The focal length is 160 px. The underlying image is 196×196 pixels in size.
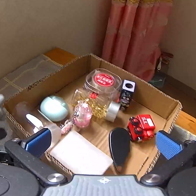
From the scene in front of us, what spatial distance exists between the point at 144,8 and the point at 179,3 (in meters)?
0.599

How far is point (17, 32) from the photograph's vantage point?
0.372m

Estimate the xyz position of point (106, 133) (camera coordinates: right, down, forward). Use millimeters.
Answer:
(17, 69, 311)

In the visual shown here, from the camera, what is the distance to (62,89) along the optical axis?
14.79 inches

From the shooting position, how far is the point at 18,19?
1.151 ft

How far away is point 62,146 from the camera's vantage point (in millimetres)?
241

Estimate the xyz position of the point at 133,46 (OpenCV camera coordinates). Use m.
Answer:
(0.171, -0.246, 0.743)

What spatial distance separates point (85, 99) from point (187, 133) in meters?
0.259

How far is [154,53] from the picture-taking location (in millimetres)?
1017

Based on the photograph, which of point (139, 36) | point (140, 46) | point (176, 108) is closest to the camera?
point (176, 108)

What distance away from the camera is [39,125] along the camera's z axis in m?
0.259

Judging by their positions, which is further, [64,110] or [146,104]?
[146,104]

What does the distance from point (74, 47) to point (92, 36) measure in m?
0.121

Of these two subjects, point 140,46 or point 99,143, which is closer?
point 99,143

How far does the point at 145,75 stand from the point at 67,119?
853 millimetres

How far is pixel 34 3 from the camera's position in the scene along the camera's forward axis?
0.361 meters

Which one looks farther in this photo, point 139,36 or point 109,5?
point 139,36

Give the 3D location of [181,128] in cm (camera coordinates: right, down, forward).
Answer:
(20.5, 7.6, 35.7)

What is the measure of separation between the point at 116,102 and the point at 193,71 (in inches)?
44.75

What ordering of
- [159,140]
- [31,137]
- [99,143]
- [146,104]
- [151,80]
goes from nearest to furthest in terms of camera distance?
[31,137]
[159,140]
[99,143]
[146,104]
[151,80]

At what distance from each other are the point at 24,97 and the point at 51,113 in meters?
0.059

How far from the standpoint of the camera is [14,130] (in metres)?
0.274

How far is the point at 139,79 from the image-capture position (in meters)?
0.349
